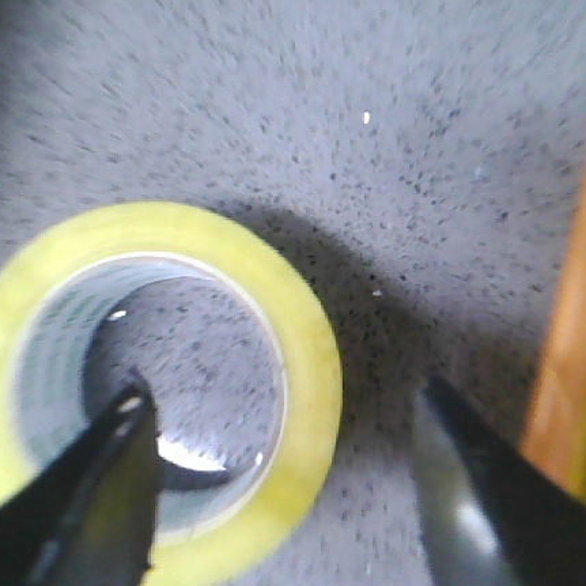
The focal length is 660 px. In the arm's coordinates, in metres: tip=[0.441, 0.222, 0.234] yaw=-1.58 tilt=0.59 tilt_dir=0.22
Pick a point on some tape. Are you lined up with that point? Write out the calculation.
Tape: at (38, 313)
Where the gripper would land: (318, 411)
Error right in the image ~ -0.081 m
Error up in the image ~ 0.029 m
Image right, in the arm's axes = (cos(yaw), sin(yaw)) = (cos(-1.58), sin(-1.58)) = (-0.009, -1.000)
Image up, in the arm's axes = (-sin(yaw), cos(yaw)) = (1.000, -0.009)
Move = error right * image right + error up * image up = -0.081 * (-0.009, -1.000) + 0.029 * (1.000, -0.009) = (0.030, 0.081) m
Target = tip + move = (0.441, 0.222) + (0.030, 0.081) = (0.471, 0.303) m
Length of the move = sqrt(0.030**2 + 0.081**2) = 0.086 m
Lined up (within 0.02 m)? 0.086 >= 0.02, so no
